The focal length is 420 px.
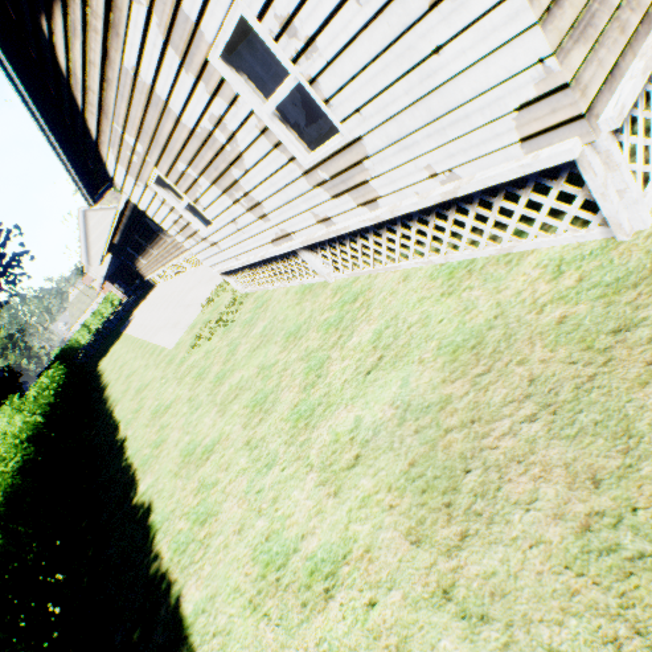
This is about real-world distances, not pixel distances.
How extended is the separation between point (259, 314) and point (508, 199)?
6039mm

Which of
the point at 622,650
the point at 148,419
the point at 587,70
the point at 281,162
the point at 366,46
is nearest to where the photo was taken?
the point at 622,650

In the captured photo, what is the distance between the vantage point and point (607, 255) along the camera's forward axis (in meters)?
3.85

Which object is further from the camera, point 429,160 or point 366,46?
point 429,160

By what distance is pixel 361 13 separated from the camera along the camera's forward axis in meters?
3.55

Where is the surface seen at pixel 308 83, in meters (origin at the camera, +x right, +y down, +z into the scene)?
(-0.18, -2.38, 4.44)

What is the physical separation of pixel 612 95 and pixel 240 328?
8444 millimetres

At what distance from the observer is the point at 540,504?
2.79 metres

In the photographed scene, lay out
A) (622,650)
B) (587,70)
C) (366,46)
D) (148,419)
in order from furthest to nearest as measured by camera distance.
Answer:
(148,419)
(366,46)
(587,70)
(622,650)

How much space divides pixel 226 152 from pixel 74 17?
2.45 meters

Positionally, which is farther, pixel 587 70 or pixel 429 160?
pixel 429 160

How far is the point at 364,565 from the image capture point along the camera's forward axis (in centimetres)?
340

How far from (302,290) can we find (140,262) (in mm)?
26729

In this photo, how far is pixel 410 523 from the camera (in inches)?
133

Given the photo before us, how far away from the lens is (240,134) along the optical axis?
5.83m

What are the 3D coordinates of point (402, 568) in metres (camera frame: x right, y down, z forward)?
(0.59, 1.88, 3.15)

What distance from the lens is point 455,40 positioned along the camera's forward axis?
130 inches

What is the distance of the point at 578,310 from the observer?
367cm

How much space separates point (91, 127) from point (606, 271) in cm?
914

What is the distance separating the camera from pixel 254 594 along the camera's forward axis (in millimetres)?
4048

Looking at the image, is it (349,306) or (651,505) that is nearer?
(651,505)

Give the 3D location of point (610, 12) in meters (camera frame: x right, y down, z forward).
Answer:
(2.03, -2.23, 3.33)

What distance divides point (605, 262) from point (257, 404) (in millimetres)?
5076
